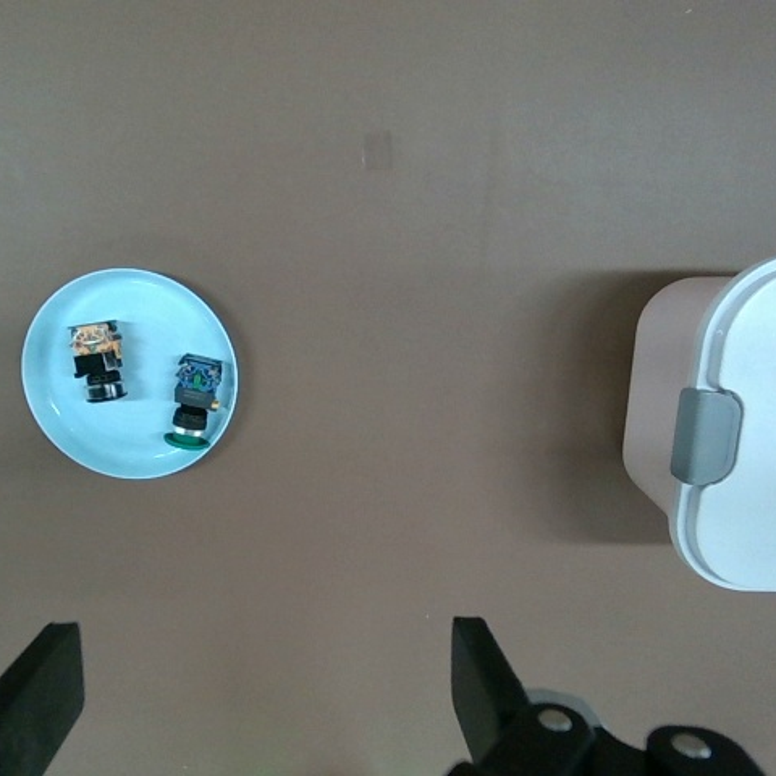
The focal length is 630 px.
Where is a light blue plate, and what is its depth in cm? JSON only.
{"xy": [113, 437], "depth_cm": 56.3}
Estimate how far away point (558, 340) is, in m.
0.547
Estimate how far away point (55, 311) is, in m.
0.527
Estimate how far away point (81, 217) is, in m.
0.519
